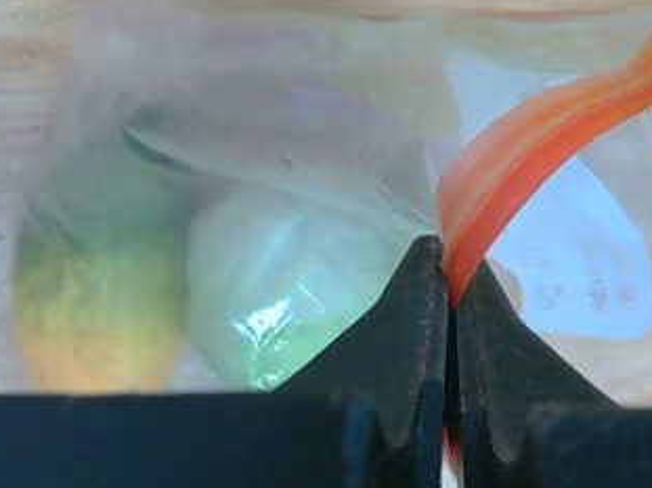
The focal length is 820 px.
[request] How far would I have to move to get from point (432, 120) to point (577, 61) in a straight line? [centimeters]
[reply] 8.5 cm
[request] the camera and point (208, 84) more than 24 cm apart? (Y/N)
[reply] Y
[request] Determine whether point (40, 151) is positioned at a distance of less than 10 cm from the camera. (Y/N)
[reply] N
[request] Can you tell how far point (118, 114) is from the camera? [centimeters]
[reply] 34.2 cm
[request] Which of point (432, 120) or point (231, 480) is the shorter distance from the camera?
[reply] point (231, 480)
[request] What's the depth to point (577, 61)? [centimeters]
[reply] 38.7 cm
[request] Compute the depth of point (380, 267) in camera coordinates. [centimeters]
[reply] 35.0 cm
